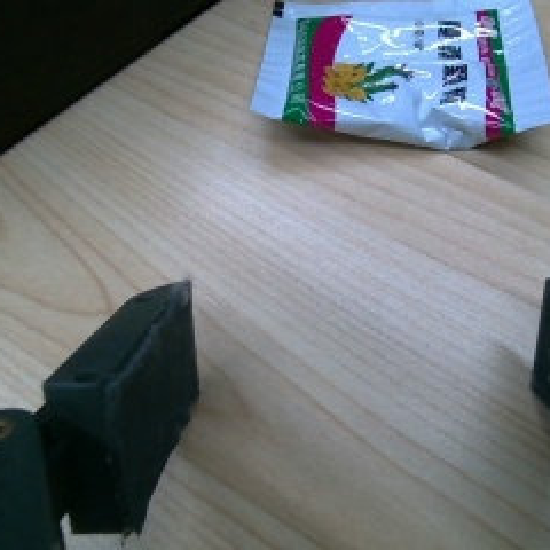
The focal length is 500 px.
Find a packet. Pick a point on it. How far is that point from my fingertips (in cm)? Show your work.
Where the fingertips would meet: pixel (363, 313), depth ≈ 11.2 cm
Packet: pixel (415, 74), depth ≈ 13.9 cm
Ahead = object depth − fingertip depth = 13.9 − 11.2 = 2.7 cm
Right of the fingertips ≈ 1.7 cm
Down from the fingertips ≈ -6.5 cm
Straight-line distance = √(ahead² + right² + down²) = √(2.7² + 1.7² + (-6.5)²) = 7.2 cm
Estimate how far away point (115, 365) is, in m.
0.063
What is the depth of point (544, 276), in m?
0.117
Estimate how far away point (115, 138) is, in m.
0.139
